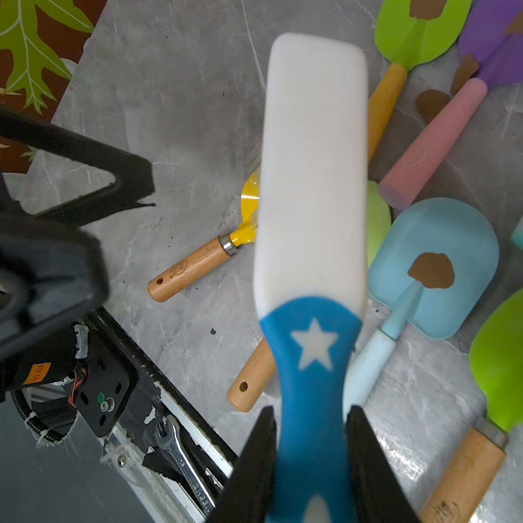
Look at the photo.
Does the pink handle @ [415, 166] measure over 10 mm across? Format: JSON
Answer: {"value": true}
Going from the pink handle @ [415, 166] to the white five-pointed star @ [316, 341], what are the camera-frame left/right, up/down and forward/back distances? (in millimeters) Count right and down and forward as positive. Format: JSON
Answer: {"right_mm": -70, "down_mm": 75, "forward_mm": -124}
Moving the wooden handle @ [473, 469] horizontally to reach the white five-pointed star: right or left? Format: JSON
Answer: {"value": "left"}
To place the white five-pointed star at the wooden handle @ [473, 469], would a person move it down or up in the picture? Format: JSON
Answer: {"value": "down"}
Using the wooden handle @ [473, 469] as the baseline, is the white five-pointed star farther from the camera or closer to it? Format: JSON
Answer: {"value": "closer"}
